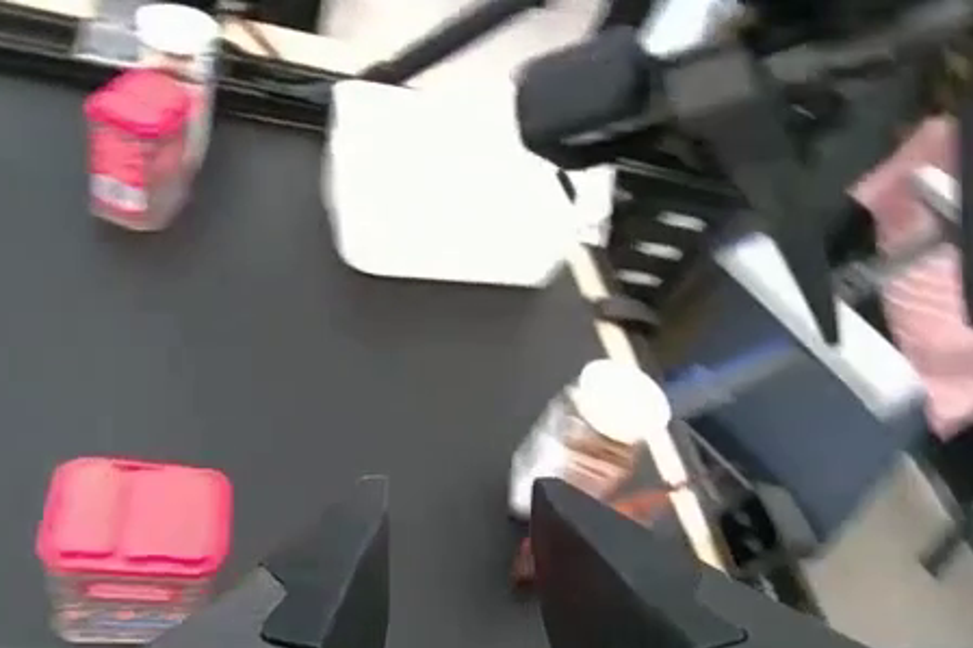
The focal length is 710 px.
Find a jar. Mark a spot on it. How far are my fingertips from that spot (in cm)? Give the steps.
Where the fingertips would meet: at (461, 520), depth ≈ 11.0 cm
Jar: at (579, 447), depth ≈ 36.9 cm
Ahead = object depth − fingertip depth = 36.9 − 11.0 = 25.9 cm
Right of the fingertips ≈ 8.6 cm
Down from the fingertips ≈ 0.7 cm
Straight-line distance = √(ahead² + right² + down²) = √(25.9² + 8.6² + 0.7²) = 27.3 cm
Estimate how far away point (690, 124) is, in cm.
19.2
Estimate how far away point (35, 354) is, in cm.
40.5
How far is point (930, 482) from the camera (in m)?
1.923
